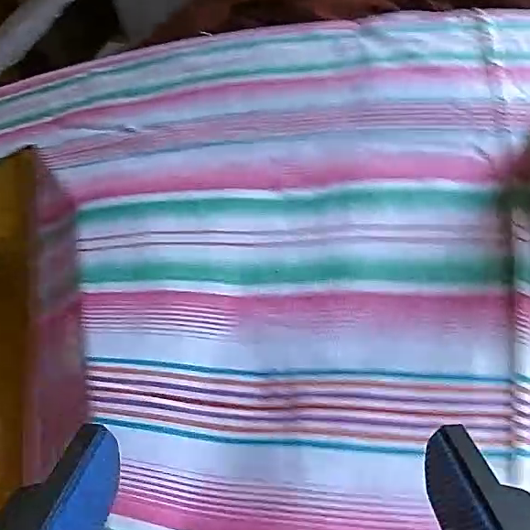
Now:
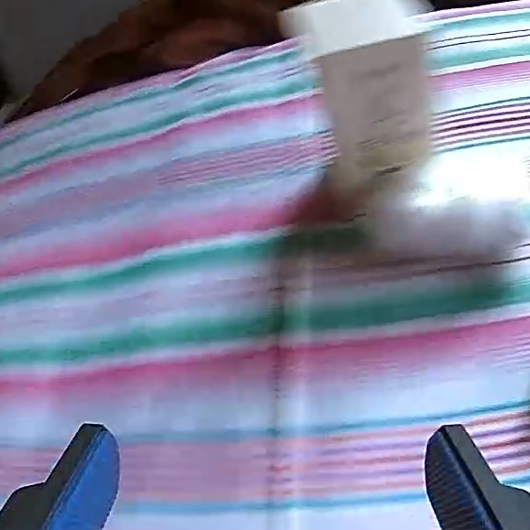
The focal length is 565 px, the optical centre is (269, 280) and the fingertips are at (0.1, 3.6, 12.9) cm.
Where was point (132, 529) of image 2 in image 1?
[332, 470]
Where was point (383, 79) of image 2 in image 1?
out of view
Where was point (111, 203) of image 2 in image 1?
[291, 133]
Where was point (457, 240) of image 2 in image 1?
out of view
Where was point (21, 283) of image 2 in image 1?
[185, 198]
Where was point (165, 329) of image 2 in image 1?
[370, 262]
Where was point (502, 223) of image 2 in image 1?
out of view
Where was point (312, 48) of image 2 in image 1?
out of view
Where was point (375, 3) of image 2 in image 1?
out of view
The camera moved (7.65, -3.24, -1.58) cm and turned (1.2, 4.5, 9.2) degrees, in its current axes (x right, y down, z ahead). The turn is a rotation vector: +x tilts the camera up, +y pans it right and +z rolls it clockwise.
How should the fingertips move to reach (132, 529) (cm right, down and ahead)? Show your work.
In image 1: (332, 470)
Lens distortion: too large to triangulate
Estimated depth: about 21.4 cm
Right of the camera: about -5.7 cm
Down from the camera: about 10.4 cm
Offset = (right, down, depth) - fingertips = (-5.7, 10.4, 21.4) - (0.1, 3.6, 12.9) = (-5.8, 6.8, 8.5) cm
Between the fingers? no
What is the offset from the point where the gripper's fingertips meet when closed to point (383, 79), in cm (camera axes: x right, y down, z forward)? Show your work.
In image 1: out of view, so can't triangulate
Estimated depth: about 21.6 cm
Right of the camera: about 4.6 cm
Down from the camera: about -8.2 cm
Offset = (right, down, depth) - fingertips = (4.6, -8.2, 21.6) - (0.1, 3.6, 12.9) = (4.5, -11.8, 8.7) cm
Between the fingers? no
